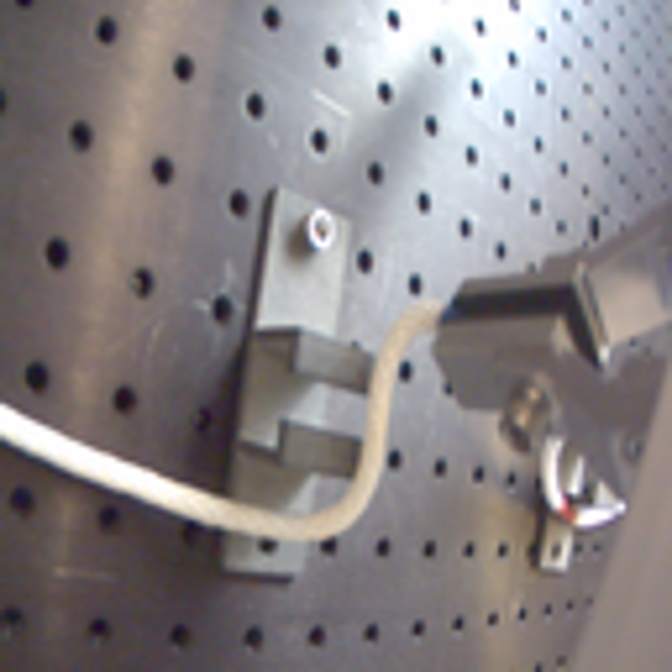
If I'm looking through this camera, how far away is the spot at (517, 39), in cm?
24.3 cm
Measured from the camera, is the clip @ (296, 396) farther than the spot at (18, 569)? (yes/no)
Yes
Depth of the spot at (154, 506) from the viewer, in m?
0.143 m
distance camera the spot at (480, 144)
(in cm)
22.4 cm
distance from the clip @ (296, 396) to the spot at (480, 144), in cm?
12.1 cm
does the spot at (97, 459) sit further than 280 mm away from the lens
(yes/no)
No
